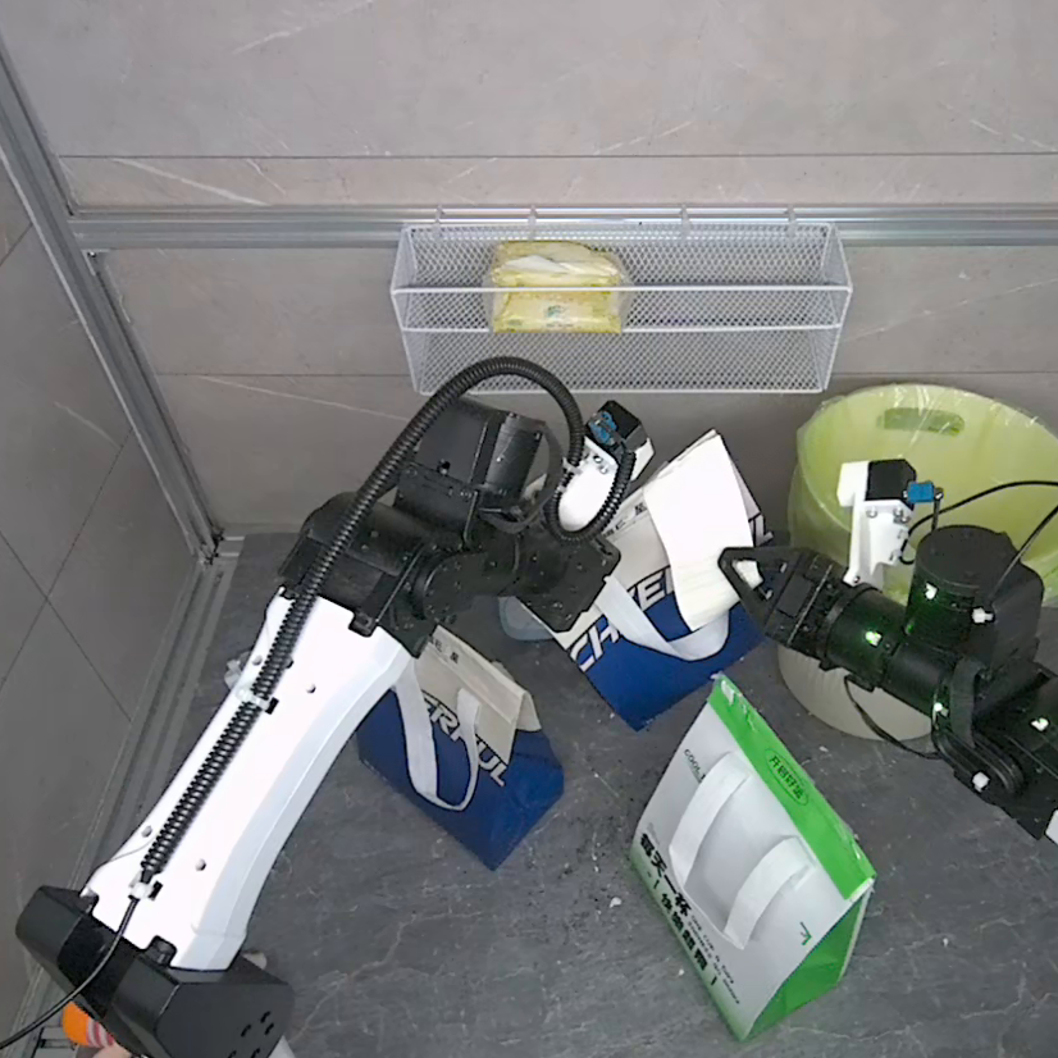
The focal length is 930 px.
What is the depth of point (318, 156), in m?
0.894
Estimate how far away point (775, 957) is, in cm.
72.5
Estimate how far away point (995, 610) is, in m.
0.509
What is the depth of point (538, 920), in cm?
90.4
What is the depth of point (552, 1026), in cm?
83.7
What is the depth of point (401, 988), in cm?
86.1
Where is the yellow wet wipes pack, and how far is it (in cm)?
(537, 287), 88.8 cm
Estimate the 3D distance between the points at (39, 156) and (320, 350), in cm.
30.6
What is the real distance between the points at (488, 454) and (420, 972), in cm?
56.0
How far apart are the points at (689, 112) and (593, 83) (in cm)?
9.2
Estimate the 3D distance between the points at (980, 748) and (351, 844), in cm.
65.2
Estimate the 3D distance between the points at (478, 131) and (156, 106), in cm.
29.5
